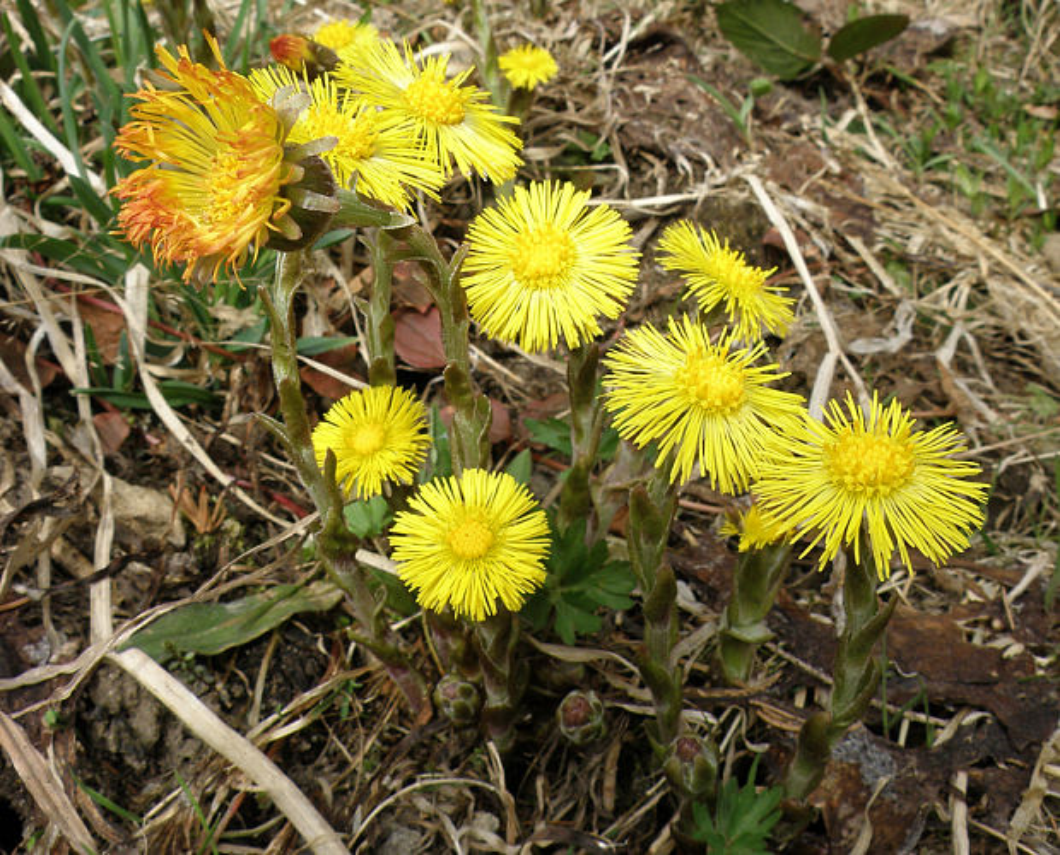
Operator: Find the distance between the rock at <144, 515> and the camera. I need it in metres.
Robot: 0.217 m
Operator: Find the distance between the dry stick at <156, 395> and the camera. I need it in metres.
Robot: 0.224 m
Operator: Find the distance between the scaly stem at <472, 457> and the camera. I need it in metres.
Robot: 0.171 m
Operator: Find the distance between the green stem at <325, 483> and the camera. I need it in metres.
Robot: 0.163 m
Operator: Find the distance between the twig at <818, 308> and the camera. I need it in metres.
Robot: 0.235 m
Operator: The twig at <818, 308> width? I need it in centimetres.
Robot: 0.2 cm
